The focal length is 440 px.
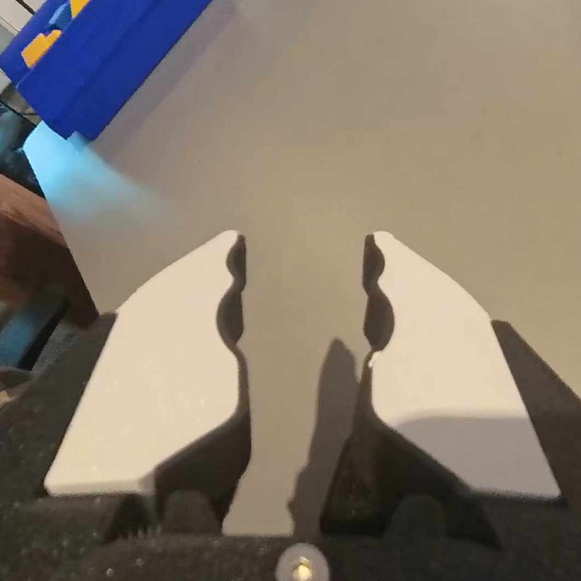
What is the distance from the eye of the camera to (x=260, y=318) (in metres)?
0.290

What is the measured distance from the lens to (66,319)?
3.214 ft

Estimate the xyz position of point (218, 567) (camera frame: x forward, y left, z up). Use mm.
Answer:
(52, 8, -31)

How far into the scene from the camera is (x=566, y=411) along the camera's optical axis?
0.239ft

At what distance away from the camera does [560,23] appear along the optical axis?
0.252m

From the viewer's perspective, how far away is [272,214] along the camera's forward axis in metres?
0.326

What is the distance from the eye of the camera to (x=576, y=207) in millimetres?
205

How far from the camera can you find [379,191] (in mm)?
277

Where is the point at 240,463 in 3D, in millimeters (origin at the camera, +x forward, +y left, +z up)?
(78, 8, -29)

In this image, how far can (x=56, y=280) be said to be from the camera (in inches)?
35.95

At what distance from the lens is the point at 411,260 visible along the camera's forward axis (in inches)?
4.38

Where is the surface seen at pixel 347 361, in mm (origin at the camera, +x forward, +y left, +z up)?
(241, -32, -37)
